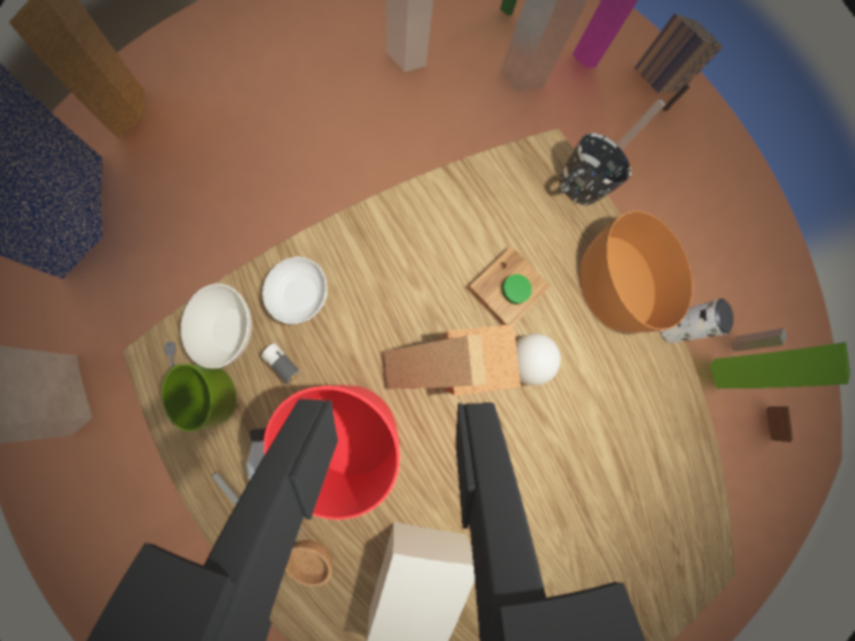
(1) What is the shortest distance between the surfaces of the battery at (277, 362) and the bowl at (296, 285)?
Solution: About 3 centimetres
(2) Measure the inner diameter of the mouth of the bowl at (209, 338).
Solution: About 11 centimetres
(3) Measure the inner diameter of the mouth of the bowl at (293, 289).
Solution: About 9 centimetres
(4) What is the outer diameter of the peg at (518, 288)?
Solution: About 4 centimetres
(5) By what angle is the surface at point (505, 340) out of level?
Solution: About 0°
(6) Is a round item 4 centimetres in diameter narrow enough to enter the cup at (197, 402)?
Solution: Yes
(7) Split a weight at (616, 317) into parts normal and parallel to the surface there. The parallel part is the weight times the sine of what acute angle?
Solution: About 86°
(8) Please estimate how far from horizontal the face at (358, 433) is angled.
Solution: About 0°
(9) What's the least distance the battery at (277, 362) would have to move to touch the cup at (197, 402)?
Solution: About 6 centimetres
